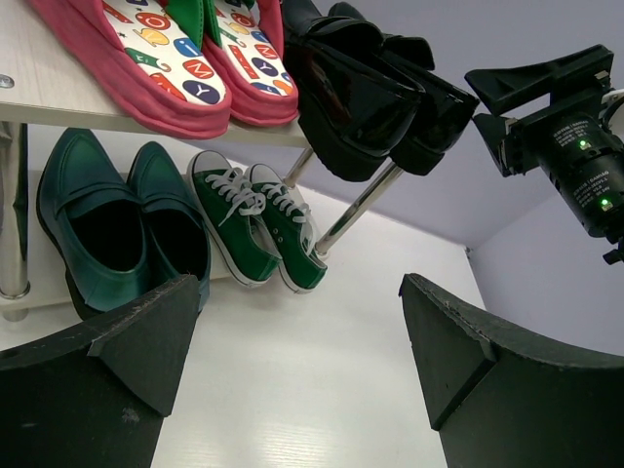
- the spot at (321,145) depth estimate: 0.369 m
- the spot at (573,102) distance from viewpoint: 0.332 m
- estimated depth of the spot at (63,355): 0.072 m
- the spot at (259,406) distance from lens: 0.555 m
- Euclidean distance the spot at (63,355) to the spot at (360,89): 0.314 m
